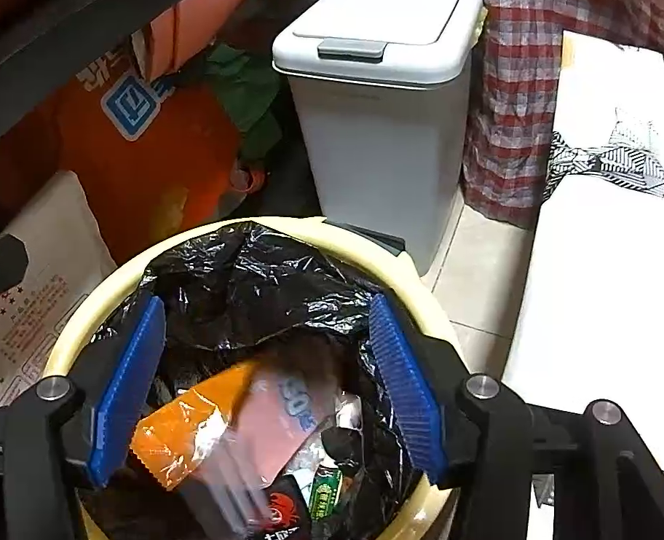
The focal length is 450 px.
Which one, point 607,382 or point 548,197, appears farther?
point 548,197

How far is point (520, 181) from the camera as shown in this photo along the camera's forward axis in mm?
600

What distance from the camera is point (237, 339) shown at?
0.33m

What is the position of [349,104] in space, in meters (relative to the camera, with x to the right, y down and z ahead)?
(0.020, -0.163, 0.426)

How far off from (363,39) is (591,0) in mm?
342

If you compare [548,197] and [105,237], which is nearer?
[548,197]

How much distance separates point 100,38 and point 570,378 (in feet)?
1.17

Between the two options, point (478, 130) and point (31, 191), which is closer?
point (31, 191)

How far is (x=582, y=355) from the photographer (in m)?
0.22

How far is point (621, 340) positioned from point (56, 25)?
38.9 centimetres

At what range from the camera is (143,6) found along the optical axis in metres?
0.26

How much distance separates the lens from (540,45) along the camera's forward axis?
18.65 inches

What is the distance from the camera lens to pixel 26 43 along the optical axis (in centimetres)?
20.0

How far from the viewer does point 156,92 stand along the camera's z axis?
39.7cm

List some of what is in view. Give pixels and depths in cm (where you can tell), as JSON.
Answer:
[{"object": "blurred pink packet", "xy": [274, 435]}, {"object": "orange wrapper", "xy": [180, 429], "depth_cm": 32.8}, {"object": "black liner", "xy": [266, 275], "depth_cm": 30.2}, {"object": "white lidded bin", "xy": [375, 79], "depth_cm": 37.4}]

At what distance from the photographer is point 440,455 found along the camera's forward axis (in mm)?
72

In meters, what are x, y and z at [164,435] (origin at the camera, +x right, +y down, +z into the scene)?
(-0.126, 0.136, 0.322)

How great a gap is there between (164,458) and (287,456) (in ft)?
0.40
